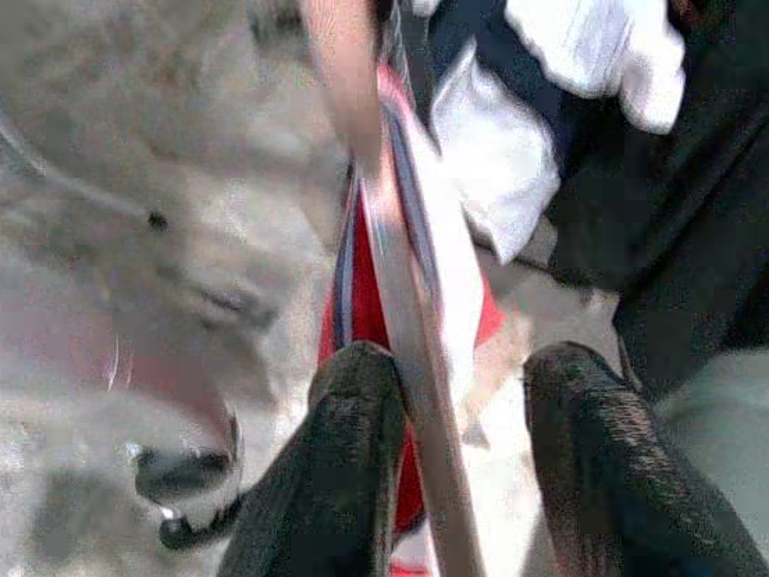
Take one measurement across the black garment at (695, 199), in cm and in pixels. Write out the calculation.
Physical size ~ 27.7 cm
Endpoints: (695, 28), (695, 370)
Size in pixels = 370 - 28 = 342 px
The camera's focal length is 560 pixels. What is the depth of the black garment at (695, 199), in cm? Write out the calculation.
Distance from the camera = focal length * physical size / size in pixels = 560 * 27.7 / 342 = 45.4 cm
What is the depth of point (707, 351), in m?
0.487
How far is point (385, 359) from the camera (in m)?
0.089
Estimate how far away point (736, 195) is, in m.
0.403
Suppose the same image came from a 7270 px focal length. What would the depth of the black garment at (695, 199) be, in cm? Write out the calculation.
Distance from the camera = focal length * physical size / size in pixels = 7270 * 27.7 / 342 = 588.8 cm
